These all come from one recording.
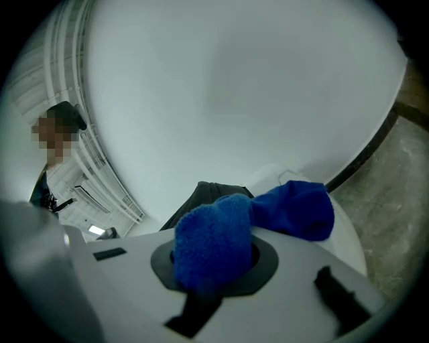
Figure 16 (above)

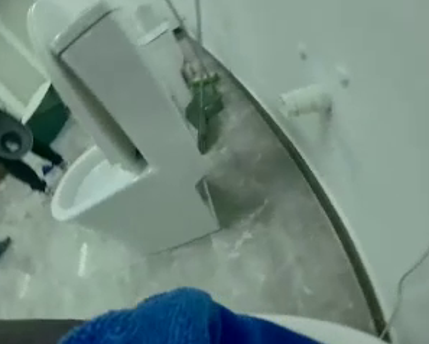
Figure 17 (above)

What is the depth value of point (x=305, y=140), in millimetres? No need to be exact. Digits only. 729
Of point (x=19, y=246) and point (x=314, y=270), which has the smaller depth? point (x=314, y=270)
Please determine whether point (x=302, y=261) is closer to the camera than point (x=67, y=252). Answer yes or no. Yes
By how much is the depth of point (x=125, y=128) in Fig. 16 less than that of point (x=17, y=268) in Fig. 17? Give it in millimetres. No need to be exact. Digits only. 491
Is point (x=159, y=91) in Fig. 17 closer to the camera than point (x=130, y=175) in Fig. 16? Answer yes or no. Yes
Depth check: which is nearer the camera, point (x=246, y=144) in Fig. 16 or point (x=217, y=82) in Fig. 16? point (x=217, y=82) in Fig. 16
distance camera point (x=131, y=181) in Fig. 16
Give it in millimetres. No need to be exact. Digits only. 1344
